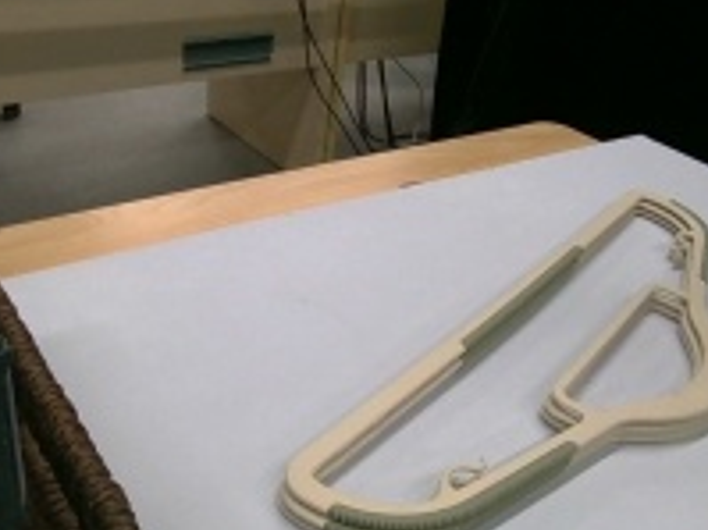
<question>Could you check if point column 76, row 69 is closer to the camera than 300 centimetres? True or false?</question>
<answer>True</answer>
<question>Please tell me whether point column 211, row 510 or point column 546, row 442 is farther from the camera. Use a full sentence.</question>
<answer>Of the pair point column 211, row 510 and point column 546, row 442, the one farther out is point column 546, row 442.</answer>
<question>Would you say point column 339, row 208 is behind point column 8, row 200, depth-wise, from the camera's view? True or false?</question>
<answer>False</answer>
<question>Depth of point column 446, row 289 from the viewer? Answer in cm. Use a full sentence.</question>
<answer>The depth of point column 446, row 289 is 47.8 centimetres.</answer>
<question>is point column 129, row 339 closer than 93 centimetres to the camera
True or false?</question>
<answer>True</answer>
